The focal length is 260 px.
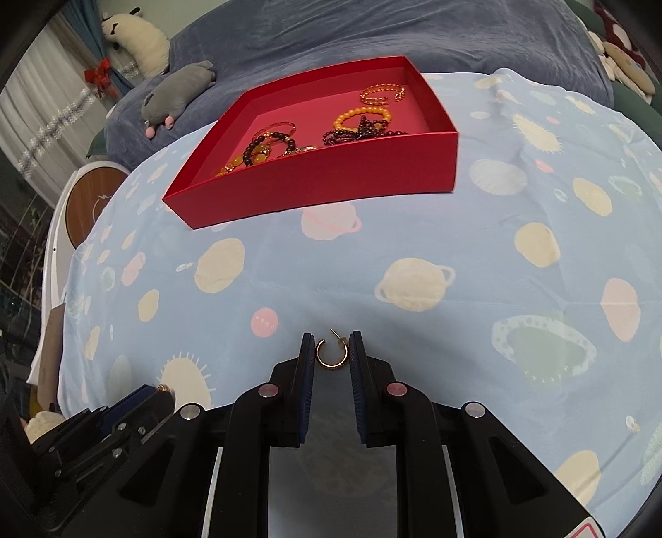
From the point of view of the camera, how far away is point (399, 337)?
0.420ft

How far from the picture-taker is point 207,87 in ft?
2.894

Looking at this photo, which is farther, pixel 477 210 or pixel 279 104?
pixel 279 104

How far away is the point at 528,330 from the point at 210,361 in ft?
0.637

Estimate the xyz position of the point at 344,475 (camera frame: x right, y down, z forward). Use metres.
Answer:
(0.006, 0.097, 0.100)

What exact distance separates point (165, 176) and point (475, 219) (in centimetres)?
45.3

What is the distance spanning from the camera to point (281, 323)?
0.151 metres

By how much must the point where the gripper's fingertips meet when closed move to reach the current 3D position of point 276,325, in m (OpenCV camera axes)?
(-0.035, -0.008, 0.022)

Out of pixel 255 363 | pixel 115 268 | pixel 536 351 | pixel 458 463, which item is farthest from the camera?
pixel 115 268

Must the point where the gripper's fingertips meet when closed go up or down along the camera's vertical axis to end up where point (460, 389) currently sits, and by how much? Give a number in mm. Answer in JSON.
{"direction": "down", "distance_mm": 17}

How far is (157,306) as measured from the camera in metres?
0.193

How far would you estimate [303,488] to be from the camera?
0.100 meters

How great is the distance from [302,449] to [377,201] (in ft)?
0.541

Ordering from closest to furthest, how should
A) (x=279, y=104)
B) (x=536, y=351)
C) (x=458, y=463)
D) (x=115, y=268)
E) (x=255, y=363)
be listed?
(x=458, y=463), (x=536, y=351), (x=255, y=363), (x=115, y=268), (x=279, y=104)

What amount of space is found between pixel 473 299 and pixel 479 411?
7.5 centimetres

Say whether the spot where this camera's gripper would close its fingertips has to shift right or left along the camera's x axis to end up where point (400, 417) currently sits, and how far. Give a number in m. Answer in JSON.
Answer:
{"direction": "right", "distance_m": 0.020}

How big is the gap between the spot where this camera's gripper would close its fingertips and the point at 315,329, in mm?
19

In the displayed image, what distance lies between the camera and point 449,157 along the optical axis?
137 mm

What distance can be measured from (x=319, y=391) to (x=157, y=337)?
0.488 ft

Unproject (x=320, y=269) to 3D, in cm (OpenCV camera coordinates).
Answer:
(-0.7, -0.6, 16.2)

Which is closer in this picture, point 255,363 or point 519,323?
point 519,323

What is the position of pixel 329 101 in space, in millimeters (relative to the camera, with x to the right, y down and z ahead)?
(-3, -245, 294)

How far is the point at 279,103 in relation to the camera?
1.045 feet

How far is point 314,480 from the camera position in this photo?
0.101m

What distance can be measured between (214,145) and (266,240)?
0.169 meters

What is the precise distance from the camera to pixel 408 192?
17.0cm

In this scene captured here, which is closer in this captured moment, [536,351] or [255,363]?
[536,351]
